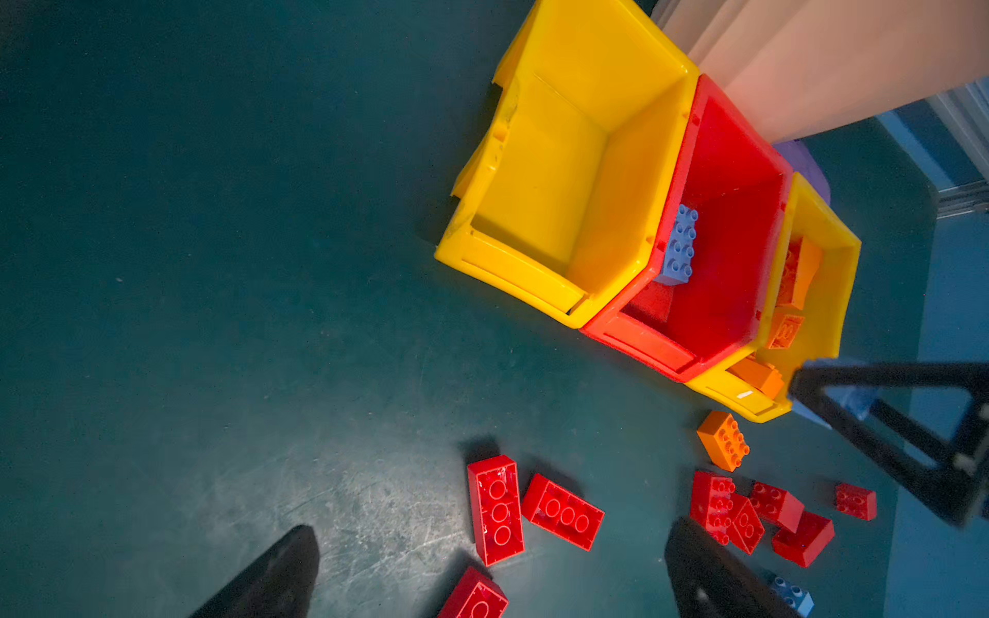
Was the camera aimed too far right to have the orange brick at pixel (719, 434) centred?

no

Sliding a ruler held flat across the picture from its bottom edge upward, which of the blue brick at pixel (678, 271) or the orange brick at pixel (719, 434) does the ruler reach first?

the orange brick

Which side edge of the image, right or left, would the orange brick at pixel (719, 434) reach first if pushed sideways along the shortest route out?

right

